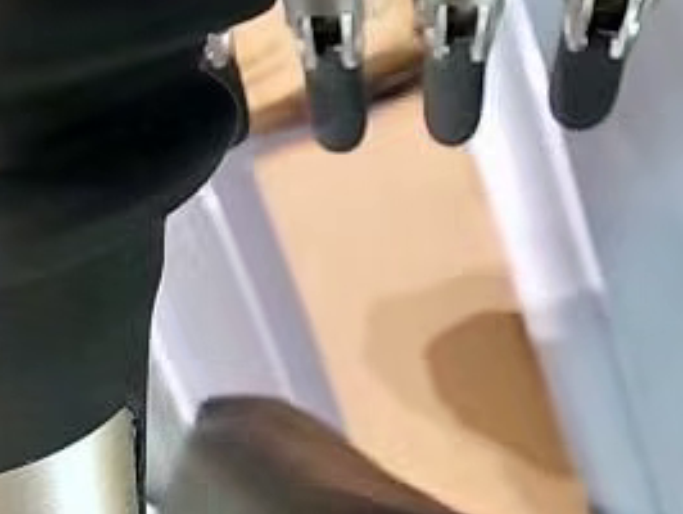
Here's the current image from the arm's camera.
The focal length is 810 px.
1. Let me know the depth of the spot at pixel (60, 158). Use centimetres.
It's 6.1 centimetres away.
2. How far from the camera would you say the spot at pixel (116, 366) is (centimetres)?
The spot at pixel (116, 366) sits about 7.9 centimetres away.
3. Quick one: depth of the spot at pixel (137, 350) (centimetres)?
Its depth is about 8.1 centimetres.
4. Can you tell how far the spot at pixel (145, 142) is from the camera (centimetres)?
Maybe 6.5 centimetres.
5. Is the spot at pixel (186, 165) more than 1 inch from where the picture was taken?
yes
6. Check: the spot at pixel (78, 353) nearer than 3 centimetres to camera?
no
